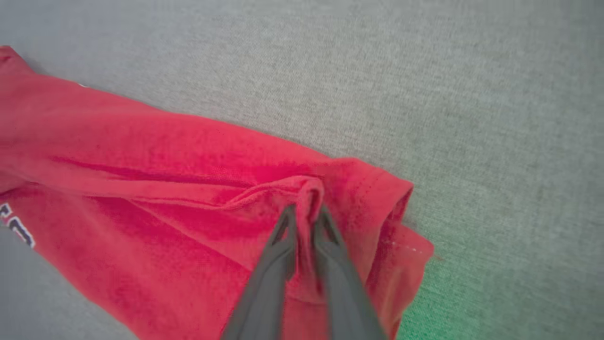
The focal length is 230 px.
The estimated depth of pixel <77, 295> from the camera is 0.143 metres.
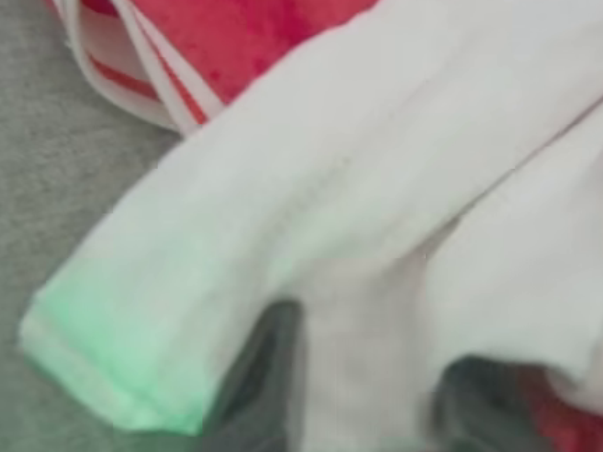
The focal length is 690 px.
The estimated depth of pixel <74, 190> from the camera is 0.146 metres.
